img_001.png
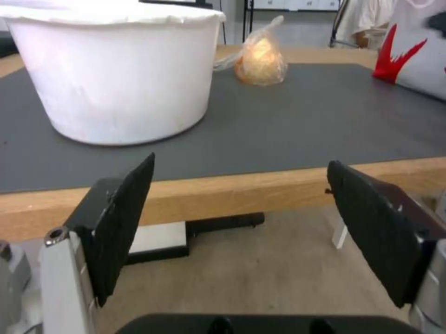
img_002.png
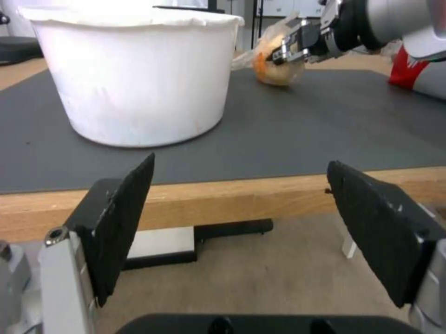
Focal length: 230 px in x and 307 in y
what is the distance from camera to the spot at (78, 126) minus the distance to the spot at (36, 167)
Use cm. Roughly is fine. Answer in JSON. {"result_cm": 4}
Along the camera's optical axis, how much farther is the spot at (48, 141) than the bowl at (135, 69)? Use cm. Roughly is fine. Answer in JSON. {"result_cm": 4}
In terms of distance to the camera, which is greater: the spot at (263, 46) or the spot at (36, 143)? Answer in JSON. {"result": "spot at (263, 46)"}
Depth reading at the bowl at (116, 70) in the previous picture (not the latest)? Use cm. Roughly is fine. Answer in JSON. {"result_cm": 20}
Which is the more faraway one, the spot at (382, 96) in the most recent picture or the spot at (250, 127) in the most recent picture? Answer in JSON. {"result": "spot at (382, 96) in the most recent picture"}
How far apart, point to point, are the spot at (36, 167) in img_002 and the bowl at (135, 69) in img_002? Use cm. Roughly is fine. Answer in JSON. {"result_cm": 11}
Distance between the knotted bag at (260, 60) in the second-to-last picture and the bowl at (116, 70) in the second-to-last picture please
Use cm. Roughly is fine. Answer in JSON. {"result_cm": 28}
